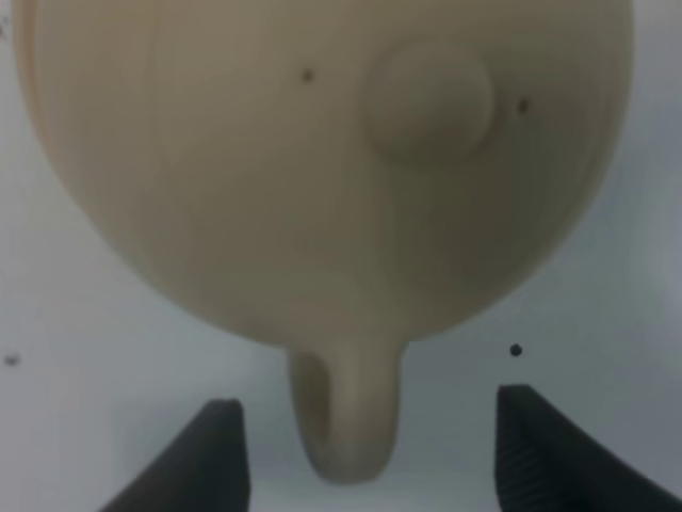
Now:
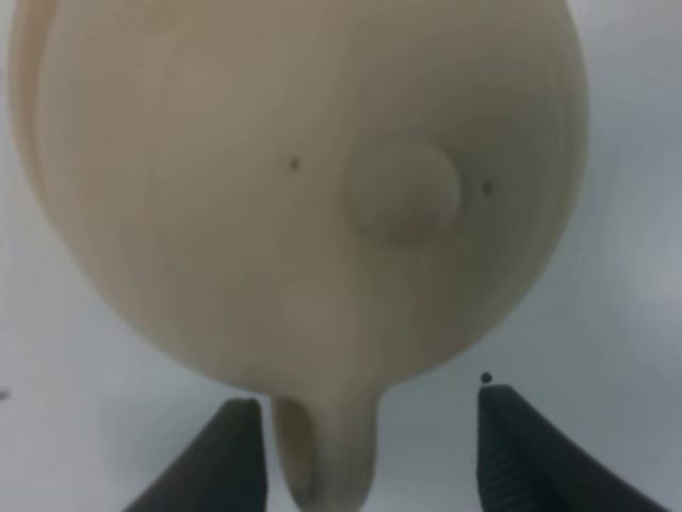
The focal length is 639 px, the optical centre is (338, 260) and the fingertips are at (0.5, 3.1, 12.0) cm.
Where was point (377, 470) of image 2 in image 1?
[399, 437]
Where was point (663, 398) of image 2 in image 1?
out of view
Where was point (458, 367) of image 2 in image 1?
[483, 343]
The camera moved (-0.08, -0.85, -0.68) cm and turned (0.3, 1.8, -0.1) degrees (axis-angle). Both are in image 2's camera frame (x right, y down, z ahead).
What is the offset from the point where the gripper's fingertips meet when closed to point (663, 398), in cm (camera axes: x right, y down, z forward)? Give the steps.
In image 1: out of view, so can't triangulate
Depth ≈ 20.4 cm
Right of the camera ≈ 10.2 cm
Down from the camera ≈ 4.3 cm
From the fingertips = (right, down, depth) - fingertips = (10.2, 4.3, 20.4) - (0.5, 3.1, 12.0) = (9.7, 1.2, 8.4) cm
Is that point where the fingertips would close? no
